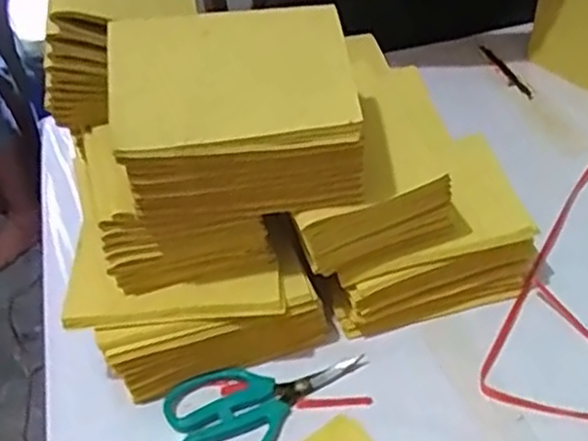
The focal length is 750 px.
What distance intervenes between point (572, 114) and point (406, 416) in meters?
0.436

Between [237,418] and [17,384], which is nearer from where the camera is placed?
[237,418]

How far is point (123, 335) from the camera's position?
0.562 meters

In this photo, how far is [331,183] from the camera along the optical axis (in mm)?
530

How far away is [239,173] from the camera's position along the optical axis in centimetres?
51.0

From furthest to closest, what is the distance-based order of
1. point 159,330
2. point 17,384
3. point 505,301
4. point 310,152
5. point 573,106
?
point 17,384, point 573,106, point 505,301, point 159,330, point 310,152

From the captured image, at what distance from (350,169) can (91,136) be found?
0.230 meters

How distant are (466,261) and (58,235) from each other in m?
0.445

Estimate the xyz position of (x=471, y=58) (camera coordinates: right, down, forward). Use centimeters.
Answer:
(22.9, -20.9, 95.6)

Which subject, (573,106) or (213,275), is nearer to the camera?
(213,275)

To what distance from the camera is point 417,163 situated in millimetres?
648

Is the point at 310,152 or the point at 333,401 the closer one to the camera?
the point at 310,152

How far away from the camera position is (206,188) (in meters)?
0.518

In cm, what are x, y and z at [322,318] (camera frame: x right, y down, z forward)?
(2.3, 7.9, 60.5)

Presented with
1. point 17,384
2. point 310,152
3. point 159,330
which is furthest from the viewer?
point 17,384

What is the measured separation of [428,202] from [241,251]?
14.7 centimetres

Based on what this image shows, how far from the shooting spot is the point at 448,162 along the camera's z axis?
64.2 cm

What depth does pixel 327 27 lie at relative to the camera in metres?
0.544

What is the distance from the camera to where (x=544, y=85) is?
858mm

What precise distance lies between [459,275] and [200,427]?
0.237m

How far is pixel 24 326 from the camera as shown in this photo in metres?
1.773

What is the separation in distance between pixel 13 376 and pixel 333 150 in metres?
1.413

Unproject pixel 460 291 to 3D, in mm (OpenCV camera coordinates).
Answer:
(140, 60, 626)
